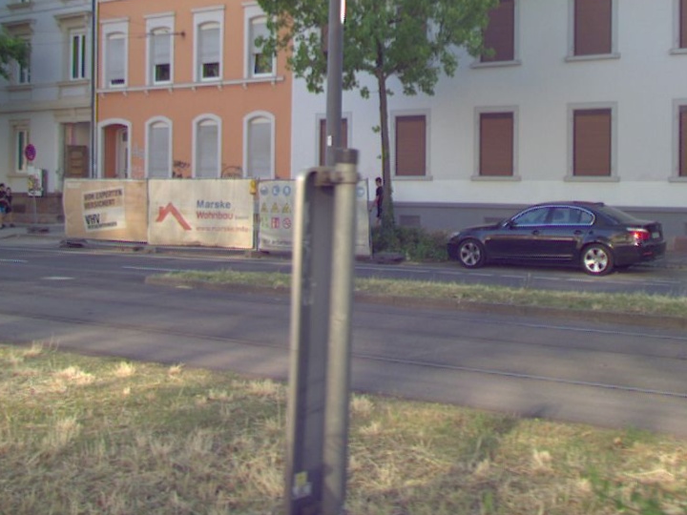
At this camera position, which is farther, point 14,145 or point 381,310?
point 14,145

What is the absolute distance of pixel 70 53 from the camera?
3686 cm

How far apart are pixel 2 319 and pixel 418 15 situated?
47.3 feet

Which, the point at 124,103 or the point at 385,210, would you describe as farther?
the point at 124,103

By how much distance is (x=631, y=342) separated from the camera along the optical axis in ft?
34.1

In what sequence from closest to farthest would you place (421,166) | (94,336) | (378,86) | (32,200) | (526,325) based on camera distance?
(94,336) < (526,325) < (378,86) < (421,166) < (32,200)

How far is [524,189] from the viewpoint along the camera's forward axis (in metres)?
26.3

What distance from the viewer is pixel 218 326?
11685 mm

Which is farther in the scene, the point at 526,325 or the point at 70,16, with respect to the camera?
the point at 70,16

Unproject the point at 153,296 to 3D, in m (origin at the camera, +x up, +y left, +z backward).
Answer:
(-0.58, 3.05, -15.48)

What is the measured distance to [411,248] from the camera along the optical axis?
22.9 m

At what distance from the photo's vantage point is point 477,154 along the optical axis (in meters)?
27.0

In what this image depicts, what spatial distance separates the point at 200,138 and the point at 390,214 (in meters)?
11.6

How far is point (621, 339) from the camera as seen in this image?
10753mm

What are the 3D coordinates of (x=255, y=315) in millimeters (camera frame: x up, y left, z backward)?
(-733, 1175, -12888)

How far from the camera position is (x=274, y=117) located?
31067 mm

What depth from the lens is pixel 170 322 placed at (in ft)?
39.4

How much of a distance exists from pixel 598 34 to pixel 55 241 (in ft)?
61.2

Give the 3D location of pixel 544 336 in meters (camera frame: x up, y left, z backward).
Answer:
(-0.87, -2.33, -11.05)

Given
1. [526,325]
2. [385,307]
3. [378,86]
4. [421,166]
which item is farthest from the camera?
[421,166]

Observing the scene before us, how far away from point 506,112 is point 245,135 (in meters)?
9.48

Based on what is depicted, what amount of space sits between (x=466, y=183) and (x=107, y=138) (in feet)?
50.5

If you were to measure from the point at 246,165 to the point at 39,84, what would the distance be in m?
11.1
